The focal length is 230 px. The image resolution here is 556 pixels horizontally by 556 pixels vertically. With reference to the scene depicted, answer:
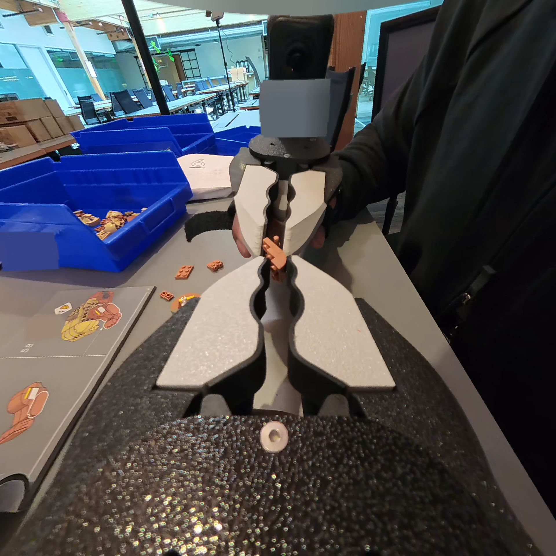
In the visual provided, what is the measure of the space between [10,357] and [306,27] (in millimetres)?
372

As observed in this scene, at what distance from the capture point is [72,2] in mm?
4328

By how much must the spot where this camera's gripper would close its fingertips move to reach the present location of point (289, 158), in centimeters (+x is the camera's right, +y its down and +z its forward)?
(1.0, -8.8, 5.1)

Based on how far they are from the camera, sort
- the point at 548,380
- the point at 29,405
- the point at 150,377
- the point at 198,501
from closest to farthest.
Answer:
the point at 198,501 < the point at 150,377 < the point at 548,380 < the point at 29,405

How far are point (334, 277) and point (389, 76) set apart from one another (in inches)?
30.79

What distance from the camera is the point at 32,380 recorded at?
0.668ft

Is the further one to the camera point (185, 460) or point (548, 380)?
point (548, 380)

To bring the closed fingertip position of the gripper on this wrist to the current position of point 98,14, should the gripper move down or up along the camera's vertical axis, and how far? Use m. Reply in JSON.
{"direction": "up", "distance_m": 5.072}

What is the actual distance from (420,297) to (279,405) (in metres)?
0.175

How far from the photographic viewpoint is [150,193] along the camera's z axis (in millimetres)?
444

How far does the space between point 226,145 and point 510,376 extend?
845mm

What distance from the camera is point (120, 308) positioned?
10.31 inches

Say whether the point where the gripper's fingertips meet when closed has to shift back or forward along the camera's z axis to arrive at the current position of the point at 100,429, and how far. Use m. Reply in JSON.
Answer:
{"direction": "back", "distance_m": 0.089}

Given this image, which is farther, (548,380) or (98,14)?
(98,14)

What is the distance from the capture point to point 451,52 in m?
0.214

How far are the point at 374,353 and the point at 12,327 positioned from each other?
377 mm

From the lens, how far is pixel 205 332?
7.8cm

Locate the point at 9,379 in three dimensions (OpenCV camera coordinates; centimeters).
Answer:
(-23.8, 9.0, 20.7)

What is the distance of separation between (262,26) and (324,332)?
7.177m

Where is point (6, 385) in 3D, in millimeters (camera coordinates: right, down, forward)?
(-235, 93, 202)

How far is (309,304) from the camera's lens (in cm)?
9.1

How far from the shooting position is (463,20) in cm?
20.0

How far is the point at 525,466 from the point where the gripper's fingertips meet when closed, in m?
0.201

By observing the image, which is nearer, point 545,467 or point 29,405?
point 545,467

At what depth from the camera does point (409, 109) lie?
29.5 centimetres

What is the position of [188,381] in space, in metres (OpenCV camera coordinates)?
(-0.025, 0.028, 0.064)

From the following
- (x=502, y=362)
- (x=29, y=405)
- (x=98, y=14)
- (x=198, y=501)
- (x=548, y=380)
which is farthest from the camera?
(x=98, y=14)
